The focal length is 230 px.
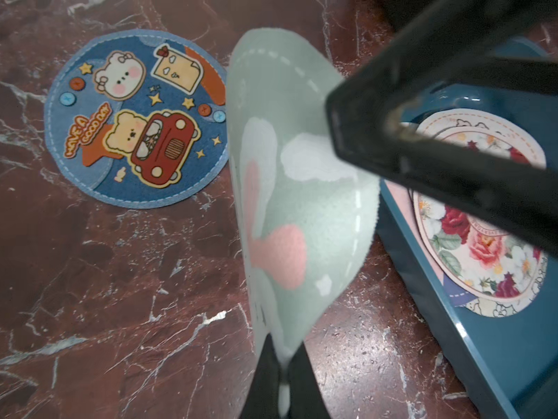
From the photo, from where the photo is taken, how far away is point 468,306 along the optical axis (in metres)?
0.24

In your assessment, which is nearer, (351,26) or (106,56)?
(106,56)

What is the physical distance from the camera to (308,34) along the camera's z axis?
28.7 cm

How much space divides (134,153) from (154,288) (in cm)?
12.3

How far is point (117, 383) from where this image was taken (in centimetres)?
19.9

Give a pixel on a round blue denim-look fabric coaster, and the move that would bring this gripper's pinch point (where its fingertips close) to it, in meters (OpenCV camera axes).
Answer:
(135, 119), offset (-0.146, -0.135, 0.142)

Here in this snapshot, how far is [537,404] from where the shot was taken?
0.24m

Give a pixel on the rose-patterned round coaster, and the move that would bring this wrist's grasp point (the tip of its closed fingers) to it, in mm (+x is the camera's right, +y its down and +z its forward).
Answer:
(473, 250), offset (195, -11, 138)

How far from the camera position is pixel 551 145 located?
10.32 inches

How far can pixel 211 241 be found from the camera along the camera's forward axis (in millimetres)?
230

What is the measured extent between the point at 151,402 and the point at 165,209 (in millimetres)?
155

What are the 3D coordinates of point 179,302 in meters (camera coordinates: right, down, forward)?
(-0.091, 0.079, 0.217)

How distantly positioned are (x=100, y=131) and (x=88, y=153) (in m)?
0.02

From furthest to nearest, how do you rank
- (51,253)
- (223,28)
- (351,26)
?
(351,26) → (223,28) → (51,253)

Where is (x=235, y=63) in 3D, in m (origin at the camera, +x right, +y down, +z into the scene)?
(-0.016, -0.050, 0.086)

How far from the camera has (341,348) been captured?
0.753 feet

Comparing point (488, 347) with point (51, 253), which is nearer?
point (51, 253)

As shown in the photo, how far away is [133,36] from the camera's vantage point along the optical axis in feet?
0.83

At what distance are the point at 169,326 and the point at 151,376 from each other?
0.04 meters
